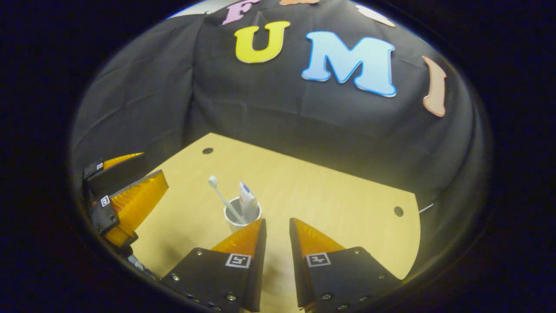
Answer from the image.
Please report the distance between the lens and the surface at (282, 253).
27 cm.

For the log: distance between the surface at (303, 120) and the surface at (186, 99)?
About 80 cm.

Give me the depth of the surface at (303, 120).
Roughly 54 cm.

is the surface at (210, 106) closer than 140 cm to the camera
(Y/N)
Y

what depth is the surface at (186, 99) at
72 cm or so.

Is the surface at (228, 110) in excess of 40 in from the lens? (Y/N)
N

